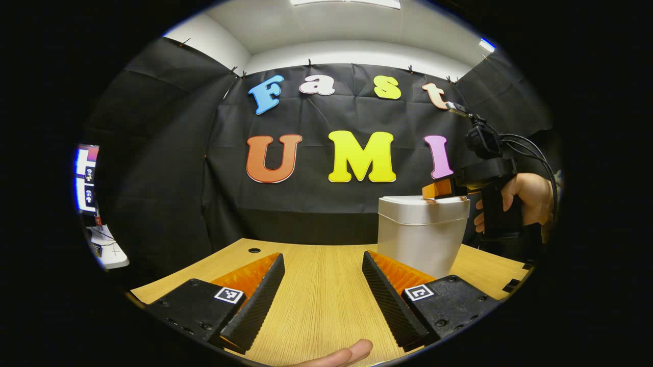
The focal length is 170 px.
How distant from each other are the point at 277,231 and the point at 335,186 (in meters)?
0.37

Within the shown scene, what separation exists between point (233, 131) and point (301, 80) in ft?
1.77

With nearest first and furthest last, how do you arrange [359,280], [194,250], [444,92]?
[359,280] → [194,250] → [444,92]

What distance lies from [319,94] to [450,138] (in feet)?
2.68

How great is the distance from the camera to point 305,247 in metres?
0.65

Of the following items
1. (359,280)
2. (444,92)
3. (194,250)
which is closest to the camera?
(359,280)

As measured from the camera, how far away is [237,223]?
715 millimetres

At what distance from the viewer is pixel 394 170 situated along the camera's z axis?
77.2cm

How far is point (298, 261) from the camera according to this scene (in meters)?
0.50

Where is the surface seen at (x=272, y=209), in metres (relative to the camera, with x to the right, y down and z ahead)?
(-0.242, 0.111, 0.720)

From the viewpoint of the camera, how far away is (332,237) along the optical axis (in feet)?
2.36

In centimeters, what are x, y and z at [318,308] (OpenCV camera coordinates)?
(-1.4, 28.9, 25.5)

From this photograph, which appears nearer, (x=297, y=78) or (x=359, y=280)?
(x=359, y=280)

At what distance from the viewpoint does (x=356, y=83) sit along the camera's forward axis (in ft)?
2.63

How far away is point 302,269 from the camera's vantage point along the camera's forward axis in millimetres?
443

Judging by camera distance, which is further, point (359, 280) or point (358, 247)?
point (358, 247)

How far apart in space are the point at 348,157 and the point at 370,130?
0.22 m

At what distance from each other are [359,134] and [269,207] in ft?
1.98

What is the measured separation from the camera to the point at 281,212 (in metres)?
0.72

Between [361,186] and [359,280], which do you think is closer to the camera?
[359,280]

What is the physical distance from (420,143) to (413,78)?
61.4cm

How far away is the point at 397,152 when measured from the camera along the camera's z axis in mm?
781

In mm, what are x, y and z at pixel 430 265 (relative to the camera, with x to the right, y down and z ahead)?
(228, 189, 259)
